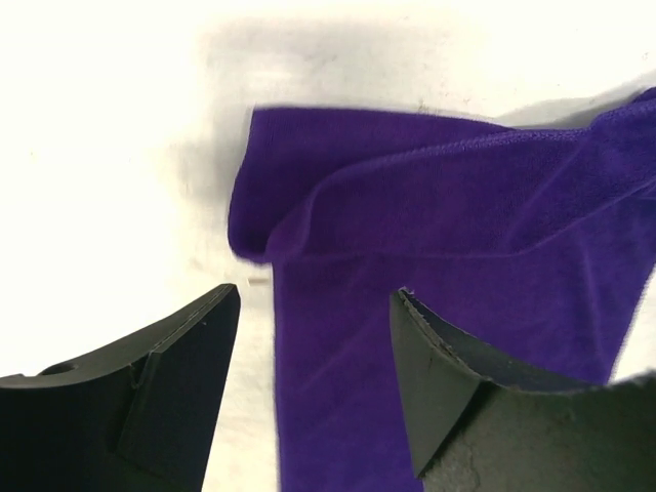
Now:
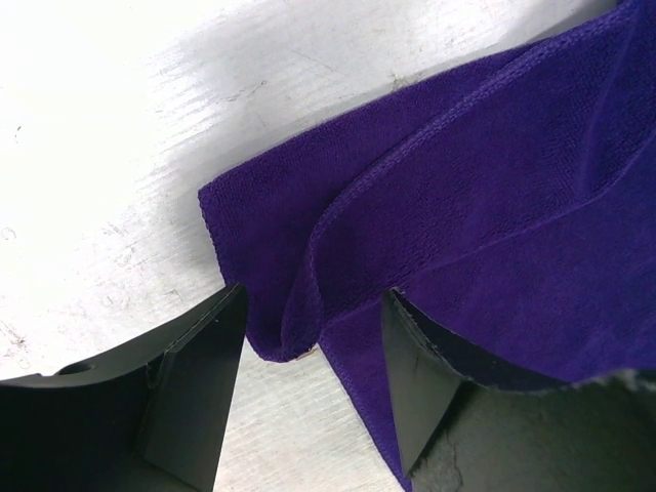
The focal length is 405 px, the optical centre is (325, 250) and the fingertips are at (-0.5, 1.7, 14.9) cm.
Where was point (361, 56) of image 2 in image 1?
[407, 77]
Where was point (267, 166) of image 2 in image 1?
[311, 117]
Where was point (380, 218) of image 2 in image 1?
[369, 197]
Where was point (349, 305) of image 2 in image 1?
[321, 251]
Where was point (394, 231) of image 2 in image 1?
[374, 210]
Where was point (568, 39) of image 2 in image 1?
[538, 134]
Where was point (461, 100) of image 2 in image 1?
[458, 142]
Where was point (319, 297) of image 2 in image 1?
[307, 234]
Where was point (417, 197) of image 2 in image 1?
[401, 194]
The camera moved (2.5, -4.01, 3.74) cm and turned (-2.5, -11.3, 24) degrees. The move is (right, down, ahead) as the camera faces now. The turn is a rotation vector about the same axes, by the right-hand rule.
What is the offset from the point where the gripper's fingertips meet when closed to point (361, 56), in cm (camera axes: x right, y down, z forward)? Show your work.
Same point in image 1: (407, 77)
Lens distortion: small
Without the rotation = (407, 77) rotated by (2.5, 11.3, -24) degrees = (406, 11)
Shift in x = 406 − 361 = 45 px
Pixels from centre = 406 − 325 = 81 px
Depth = (focal length × move right − pixels from centre × move ahead) ÷ shift = (405 × 2.5 − 81 × 3.74) ÷ 45 = (1012.5 − 302.94) ÷ 45 = 709.56 ÷ 45 = 15.8 cm
Right of the camera = (x − centre x) × depth ÷ focal length = (361 − 325) × 15.8 ÷ 405 = 1.4 cm
Down from the camera = (y − centre y) × depth ÷ focal length = (56 − 250) × 15.8 ÷ 405 = -7.6 cm
From the fingertips = (right, down, depth) − fingertips = (1.4, -7.6, 15.8) − (-0.5, 1.7, 14.9) = (1.9, -9.3, 0.9) cm
Between the fingers? no
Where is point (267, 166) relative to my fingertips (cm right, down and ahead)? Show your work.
Same point in image 1: (311, 117)
Lens distortion: small
Without the rotation = (311, 117) rotated by (2.5, 11.3, -24) degrees = (332, 99)
Shift in y = 99 − 166 = -67 px
Pixels from centre = 99 − 250 = -151 px
Depth = (focal length × move down − pixels from centre × move ahead) ÷ shift = (405 × (-4.01) − (-151) × 3.74) ÷ (-67) = (-1624.05 − (-564.74)) ÷ (-67) = -1059.31 ÷ (-67) = 15.8 cm
Right of the camera = (x − centre x) × depth ÷ focal length = (267 − 325) × 15.8 ÷ 405 = -2.3 cm
Down from the camera = (y − centre y) × depth ÷ focal length = (166 − 250) × 15.8 ÷ 405 = -3.3 cm
From the fingertips = (right, down, depth) − fingertips = (-2.3, -3.3, 15.8) − (-0.5, 1.7, 14.9) = (-1.8, -5.0, 0.9) cm
Between the fingers? no
